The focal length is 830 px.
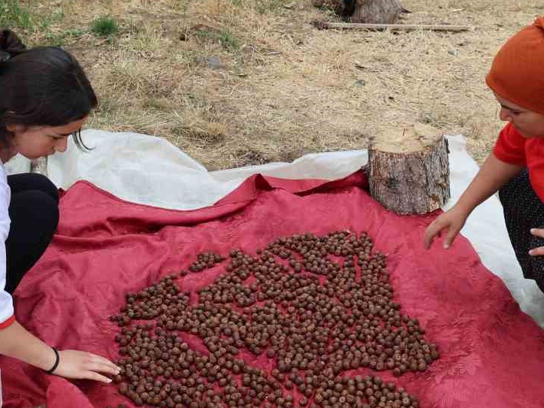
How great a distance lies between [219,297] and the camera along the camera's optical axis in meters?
3.32

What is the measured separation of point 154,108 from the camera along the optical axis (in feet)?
15.9

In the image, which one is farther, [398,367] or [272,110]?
[272,110]

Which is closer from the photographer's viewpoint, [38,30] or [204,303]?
[204,303]

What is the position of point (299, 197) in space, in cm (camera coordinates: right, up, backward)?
(13, 3, -388)

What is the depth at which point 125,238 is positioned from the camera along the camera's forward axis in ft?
11.8

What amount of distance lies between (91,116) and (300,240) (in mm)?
1694

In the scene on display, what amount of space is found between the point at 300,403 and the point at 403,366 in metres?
0.41

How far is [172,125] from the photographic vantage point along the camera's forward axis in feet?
15.2

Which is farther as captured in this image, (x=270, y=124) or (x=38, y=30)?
(x=38, y=30)

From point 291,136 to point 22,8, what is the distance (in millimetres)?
2633

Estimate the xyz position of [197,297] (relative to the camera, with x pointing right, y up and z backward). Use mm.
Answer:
(-298, -370, -3359)

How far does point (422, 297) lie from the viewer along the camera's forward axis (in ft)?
11.0

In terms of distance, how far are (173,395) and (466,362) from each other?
3.33 ft

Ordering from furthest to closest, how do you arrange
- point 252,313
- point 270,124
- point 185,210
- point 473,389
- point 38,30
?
point 38,30
point 270,124
point 185,210
point 252,313
point 473,389

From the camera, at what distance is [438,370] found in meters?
2.96

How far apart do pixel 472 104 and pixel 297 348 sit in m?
2.63

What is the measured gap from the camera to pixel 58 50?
2223 mm

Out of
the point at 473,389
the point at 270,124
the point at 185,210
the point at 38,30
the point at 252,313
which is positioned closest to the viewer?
the point at 473,389

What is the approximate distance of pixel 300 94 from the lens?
5165 mm

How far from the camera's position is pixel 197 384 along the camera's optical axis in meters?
2.92

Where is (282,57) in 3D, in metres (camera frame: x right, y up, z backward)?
(0.07, 1.03, -5.73)

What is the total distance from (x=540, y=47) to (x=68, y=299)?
195 cm
